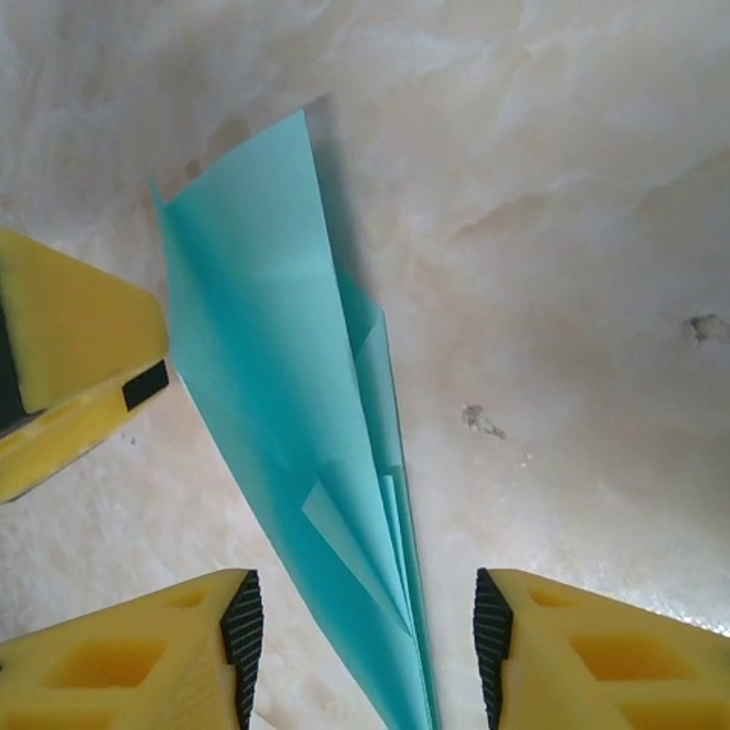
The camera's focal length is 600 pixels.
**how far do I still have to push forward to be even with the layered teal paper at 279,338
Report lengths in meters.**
Estimated 0.097 meters.

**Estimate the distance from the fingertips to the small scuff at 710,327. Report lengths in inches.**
It measures 3.0 inches.

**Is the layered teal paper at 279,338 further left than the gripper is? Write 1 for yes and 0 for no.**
1

